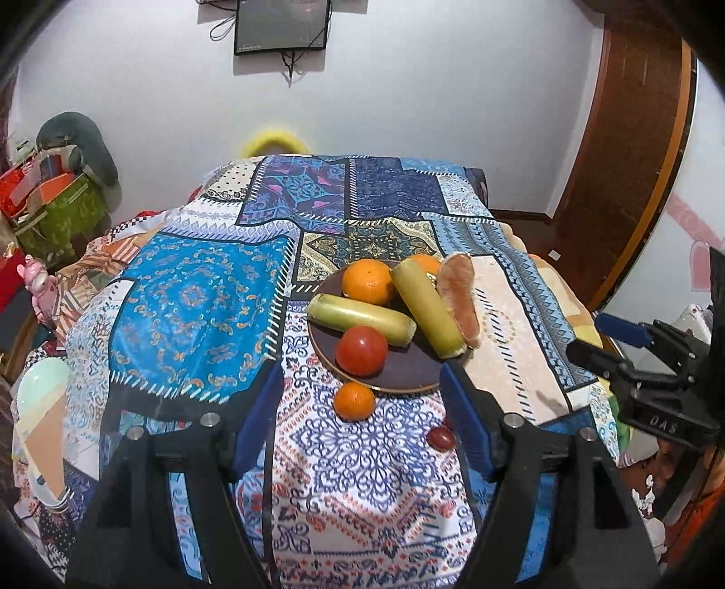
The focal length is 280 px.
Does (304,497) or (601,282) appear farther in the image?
(601,282)

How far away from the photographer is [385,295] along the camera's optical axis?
307 mm

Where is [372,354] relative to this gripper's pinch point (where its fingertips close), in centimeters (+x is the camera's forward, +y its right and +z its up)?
(11.6, 0.8, -2.1)

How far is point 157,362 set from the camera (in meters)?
0.236

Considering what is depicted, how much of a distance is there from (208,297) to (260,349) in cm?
9.6

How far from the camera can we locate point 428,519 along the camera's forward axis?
0.540ft

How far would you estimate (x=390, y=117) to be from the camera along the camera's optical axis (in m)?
1.190

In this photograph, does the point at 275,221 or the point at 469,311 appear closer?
the point at 469,311

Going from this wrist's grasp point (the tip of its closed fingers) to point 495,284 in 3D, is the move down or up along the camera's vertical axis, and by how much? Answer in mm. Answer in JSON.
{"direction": "up", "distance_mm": 46}

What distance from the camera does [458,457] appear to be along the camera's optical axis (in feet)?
0.692

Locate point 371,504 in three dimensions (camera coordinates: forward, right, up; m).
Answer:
(0.176, 0.006, -0.169)

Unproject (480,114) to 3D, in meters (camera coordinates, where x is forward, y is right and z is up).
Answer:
(1.250, 0.667, 1.010)

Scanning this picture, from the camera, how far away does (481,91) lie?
44.92 inches

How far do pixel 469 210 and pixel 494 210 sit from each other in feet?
4.860

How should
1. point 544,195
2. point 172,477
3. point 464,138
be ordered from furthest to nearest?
point 544,195 > point 464,138 > point 172,477

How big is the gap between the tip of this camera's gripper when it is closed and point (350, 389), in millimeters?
114

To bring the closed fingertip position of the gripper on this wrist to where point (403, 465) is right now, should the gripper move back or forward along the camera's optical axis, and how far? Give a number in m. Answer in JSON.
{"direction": "forward", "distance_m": 0.077}

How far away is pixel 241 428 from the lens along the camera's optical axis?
0.070 meters

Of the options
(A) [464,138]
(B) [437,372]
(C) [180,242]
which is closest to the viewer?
(B) [437,372]

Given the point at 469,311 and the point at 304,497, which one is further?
the point at 469,311

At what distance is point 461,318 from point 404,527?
21.6 cm

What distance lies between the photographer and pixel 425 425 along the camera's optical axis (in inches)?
9.33

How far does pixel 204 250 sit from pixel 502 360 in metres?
0.430

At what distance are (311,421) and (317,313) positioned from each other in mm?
109

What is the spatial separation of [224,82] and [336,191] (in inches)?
37.91

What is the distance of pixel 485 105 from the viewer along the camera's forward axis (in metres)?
1.205

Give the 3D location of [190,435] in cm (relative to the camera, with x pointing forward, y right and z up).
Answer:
(6.3, -5.1, -4.2)
